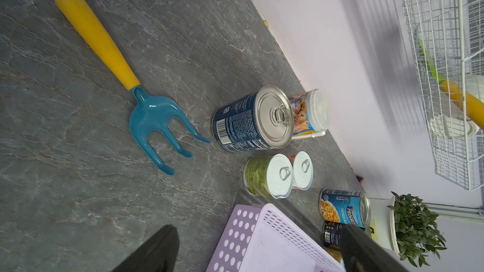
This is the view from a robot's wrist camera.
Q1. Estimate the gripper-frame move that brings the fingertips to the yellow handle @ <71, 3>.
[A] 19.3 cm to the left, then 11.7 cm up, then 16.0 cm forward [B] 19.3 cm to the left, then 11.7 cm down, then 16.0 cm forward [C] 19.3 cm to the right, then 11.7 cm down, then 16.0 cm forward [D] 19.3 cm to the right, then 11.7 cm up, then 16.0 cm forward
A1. A

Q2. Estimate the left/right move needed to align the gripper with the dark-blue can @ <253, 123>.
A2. 0.4 cm to the left

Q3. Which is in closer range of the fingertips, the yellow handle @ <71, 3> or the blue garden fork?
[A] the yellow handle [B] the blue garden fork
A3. B

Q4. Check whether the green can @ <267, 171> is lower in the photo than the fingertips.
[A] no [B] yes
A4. A

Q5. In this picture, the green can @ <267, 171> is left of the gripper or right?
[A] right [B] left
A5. A

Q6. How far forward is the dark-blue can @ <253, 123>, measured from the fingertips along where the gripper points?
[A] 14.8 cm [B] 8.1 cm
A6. A

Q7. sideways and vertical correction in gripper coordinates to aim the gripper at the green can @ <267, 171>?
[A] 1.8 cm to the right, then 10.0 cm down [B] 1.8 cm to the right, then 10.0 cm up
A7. A

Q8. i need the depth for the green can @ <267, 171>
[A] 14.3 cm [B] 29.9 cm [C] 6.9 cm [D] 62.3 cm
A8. B

